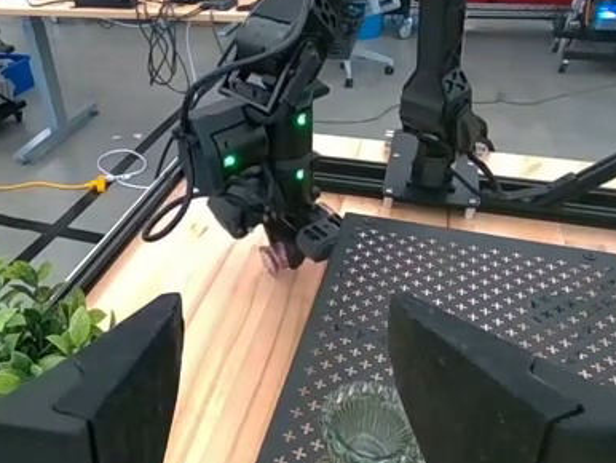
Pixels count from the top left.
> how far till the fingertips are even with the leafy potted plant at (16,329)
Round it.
About 9 inches along the axis.
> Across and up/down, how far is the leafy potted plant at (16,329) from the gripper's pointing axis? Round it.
It's 7 inches to the left and 6 inches down in the gripper's frame.
